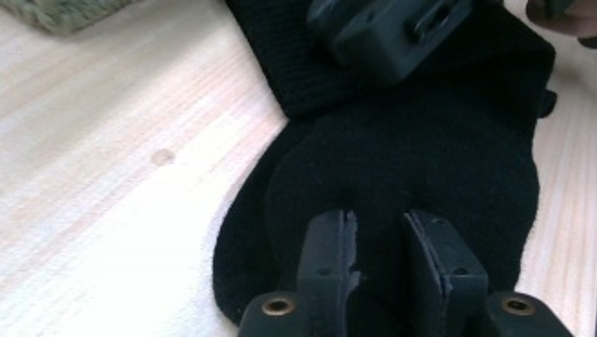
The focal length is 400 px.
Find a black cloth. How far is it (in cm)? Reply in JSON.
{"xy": [419, 144], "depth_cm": 12.5}
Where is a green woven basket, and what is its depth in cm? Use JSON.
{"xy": [55, 22], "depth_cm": 11.9}
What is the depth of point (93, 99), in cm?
11.8
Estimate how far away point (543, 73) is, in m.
0.161
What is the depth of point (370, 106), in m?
0.142
